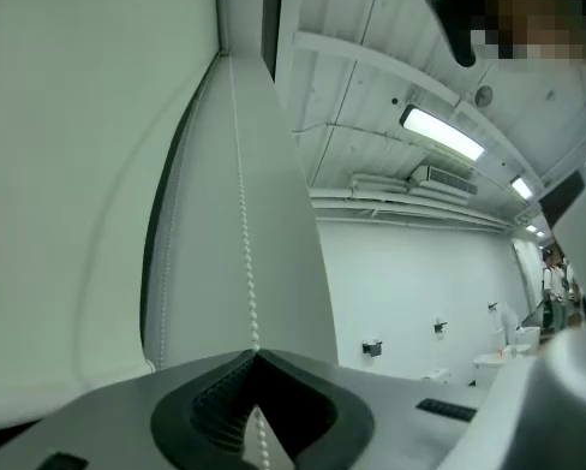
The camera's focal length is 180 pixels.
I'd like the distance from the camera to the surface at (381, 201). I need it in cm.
about 209 cm
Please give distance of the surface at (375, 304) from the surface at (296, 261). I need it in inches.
about 79 in
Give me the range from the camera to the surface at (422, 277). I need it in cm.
about 218 cm
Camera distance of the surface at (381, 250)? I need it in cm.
about 222 cm
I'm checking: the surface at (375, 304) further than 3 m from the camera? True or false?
false
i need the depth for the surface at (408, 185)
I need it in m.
about 2.18 m
